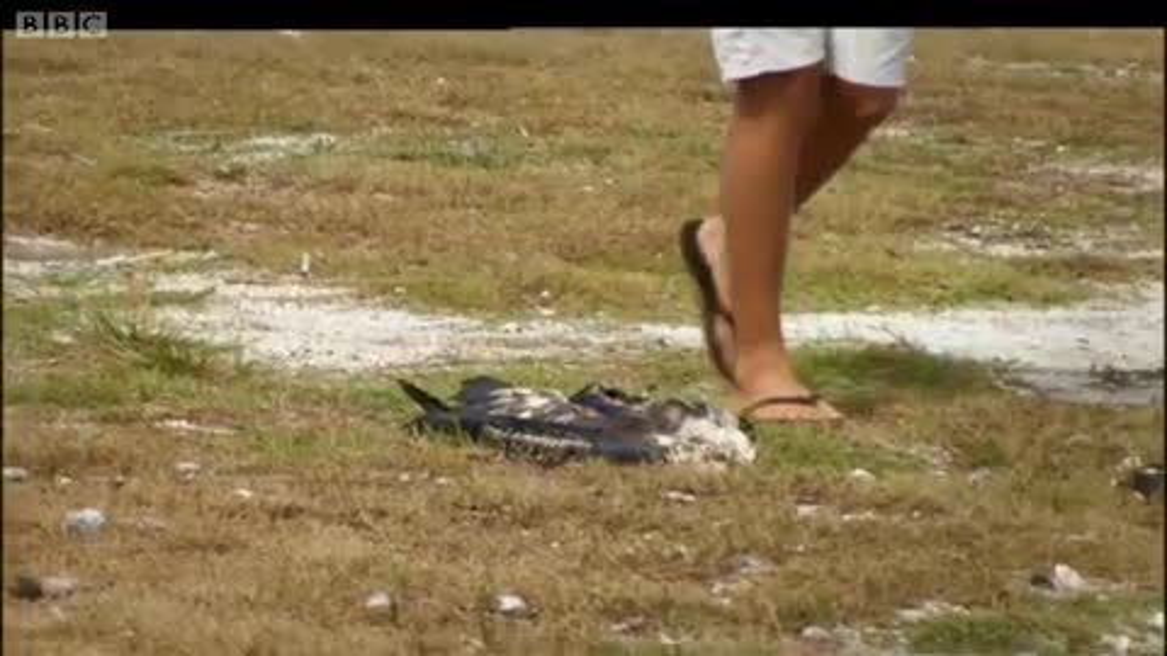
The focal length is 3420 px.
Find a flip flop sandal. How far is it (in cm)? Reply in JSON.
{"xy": [706, 297], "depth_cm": 480.6}
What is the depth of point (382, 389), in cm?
540.5
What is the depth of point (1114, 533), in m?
4.17
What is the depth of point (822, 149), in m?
4.46
